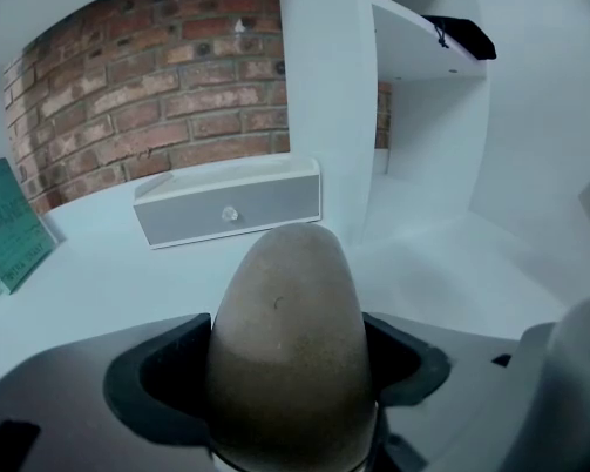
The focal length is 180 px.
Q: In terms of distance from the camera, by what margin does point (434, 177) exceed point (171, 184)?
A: 9.8 cm
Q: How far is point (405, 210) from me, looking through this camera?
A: 25.6 cm
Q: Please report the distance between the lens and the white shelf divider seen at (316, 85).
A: 18.2 cm
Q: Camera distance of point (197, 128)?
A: 31.8 cm
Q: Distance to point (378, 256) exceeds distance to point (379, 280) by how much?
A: 2.5 cm
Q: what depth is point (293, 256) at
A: 9.7 cm
